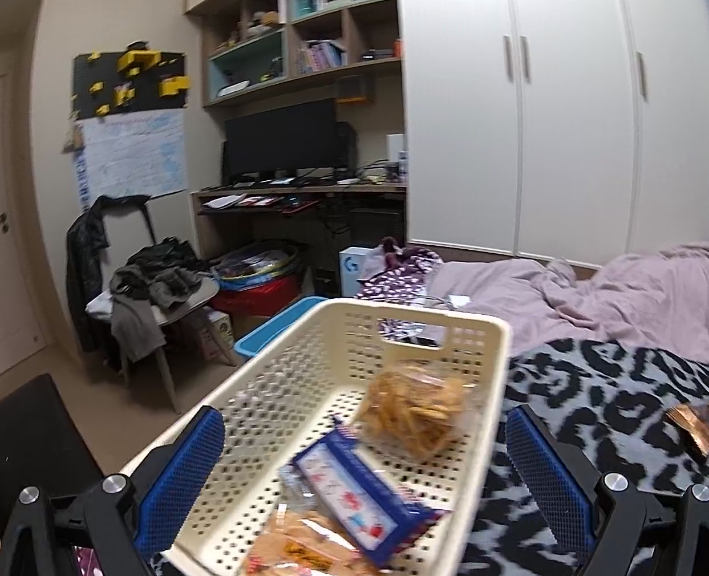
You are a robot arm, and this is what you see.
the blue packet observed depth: 187 mm
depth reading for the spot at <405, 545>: 162 mm
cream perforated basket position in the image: <274, 370>
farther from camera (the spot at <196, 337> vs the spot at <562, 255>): the spot at <196, 337>
